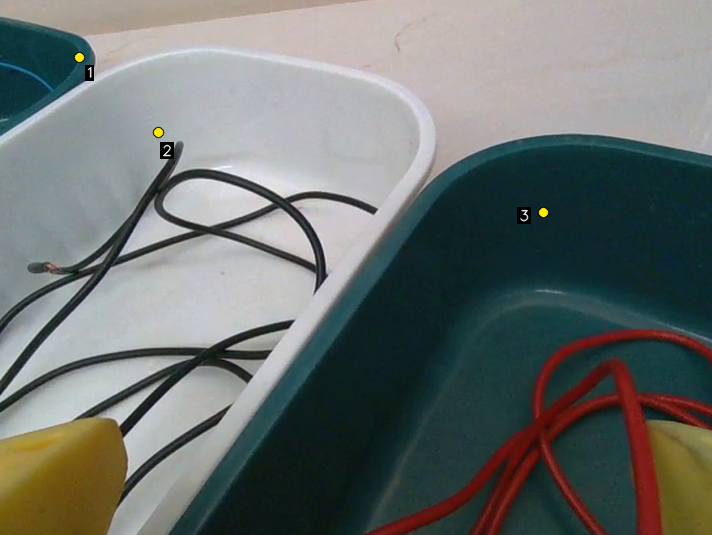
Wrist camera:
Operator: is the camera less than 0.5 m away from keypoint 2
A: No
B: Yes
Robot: B
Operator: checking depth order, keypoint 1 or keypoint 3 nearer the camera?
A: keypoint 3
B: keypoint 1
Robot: A
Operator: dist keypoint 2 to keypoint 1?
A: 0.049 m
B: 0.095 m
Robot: A
